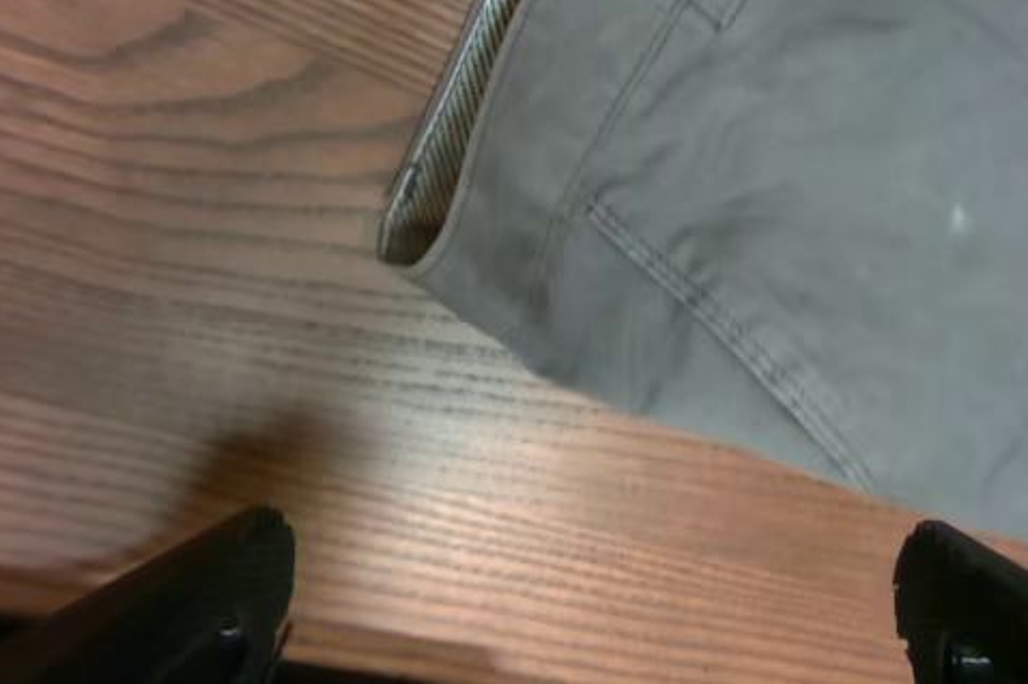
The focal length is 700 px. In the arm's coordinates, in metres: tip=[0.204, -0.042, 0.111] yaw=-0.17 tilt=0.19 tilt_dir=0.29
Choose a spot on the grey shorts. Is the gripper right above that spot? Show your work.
Grey shorts: at (839, 190)
Going straight down, the gripper lands at: (530, 262)
Gap right in the image ≈ 0.095 m
Gap up in the image ≈ 0.019 m
Image right, in the arm's axes = (cos(yaw), sin(yaw)) = (cos(-0.17), sin(-0.17)) = (0.986, -0.169)
Image up, in the arm's axes = (-sin(yaw), cos(yaw)) = (0.169, 0.986)
Move = gap right × image right + gap up × image up = 0.095 × (0.986, -0.169) + 0.019 × (0.169, 0.986) = (0.097, 0.003) m
Target = tip + move = (0.204, -0.042) + (0.097, 0.003) = (0.301, -0.039) m
Length of the move = √(0.097² + 0.003²) = 0.097 m
Lined up (within 0.02 m)? 0.097 ≥ 0.02, so no
